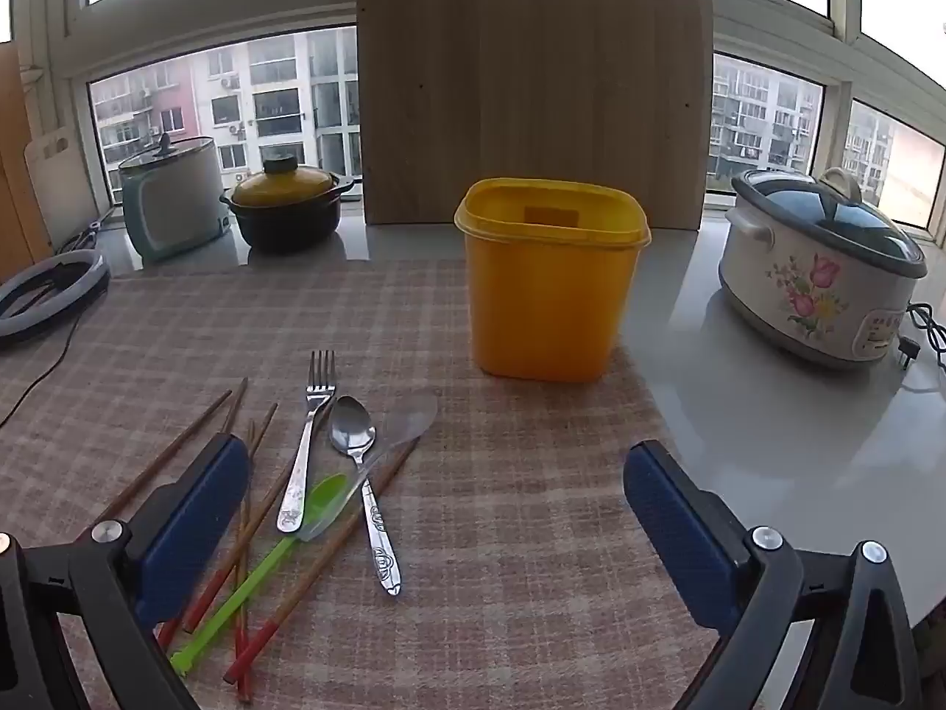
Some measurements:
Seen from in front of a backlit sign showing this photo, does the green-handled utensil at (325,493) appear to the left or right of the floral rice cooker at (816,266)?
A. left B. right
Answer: A
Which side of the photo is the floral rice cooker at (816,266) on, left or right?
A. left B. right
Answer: B
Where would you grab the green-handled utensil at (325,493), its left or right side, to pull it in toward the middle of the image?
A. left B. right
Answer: B
